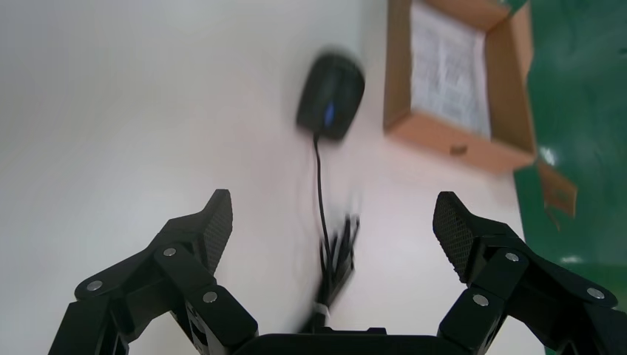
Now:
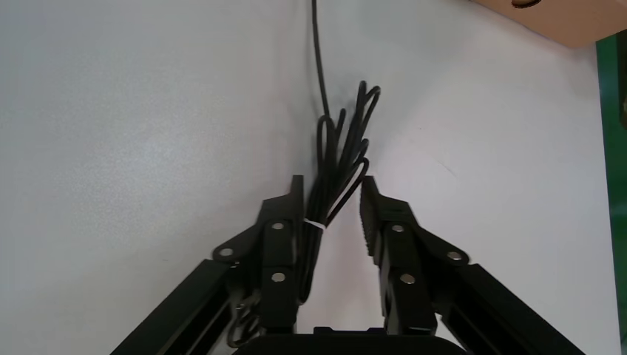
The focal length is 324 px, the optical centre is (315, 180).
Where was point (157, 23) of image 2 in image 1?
[223, 185]
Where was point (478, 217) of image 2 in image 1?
[434, 301]
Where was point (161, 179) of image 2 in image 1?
[227, 287]
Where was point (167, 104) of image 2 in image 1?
[230, 237]
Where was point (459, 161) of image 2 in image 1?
[418, 262]
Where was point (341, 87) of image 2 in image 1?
[337, 217]
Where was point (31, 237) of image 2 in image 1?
[148, 330]
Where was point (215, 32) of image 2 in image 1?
[258, 187]
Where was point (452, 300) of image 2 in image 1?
on the gripper
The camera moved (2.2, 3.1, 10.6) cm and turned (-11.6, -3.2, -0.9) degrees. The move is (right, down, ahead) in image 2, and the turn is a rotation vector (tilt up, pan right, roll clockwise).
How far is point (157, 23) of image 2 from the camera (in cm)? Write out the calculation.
Match in image 1: (223, 185)
Lens distortion: small
Corrected for the turn = (223, 185) rotated by (11.6, 3.2, 0.9) degrees = (241, 118)
Shift in y = 118 - 23 = 95 px
Pixels from centre = 118 - 180 = -62 px
Depth = (focal length * move down - pixels from centre * move ahead) / shift = (324 * 3.1 - (-62) * 10.6) / 95 = (1004.4 - (-657.2)) / 95 = 1661.6 / 95 = 17.5 cm
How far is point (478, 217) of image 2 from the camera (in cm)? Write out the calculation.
Match in image 1: (434, 301)
Lens distortion: small
Corrected for the turn = (434, 301) rotated by (11.6, 3.2, 0.9) degrees = (447, 234)
Shift in x = 447 - 478 = -31 px
Pixels from centre = 447 - 315 = 132 px
Depth = (focal length * move right - pixels from centre * move ahead) / shift = (324 * 2.2 - 132 * 10.6) / (-31) = (712.8 - 1399.2) / (-31) = -686.4 / (-31) = 22.1 cm
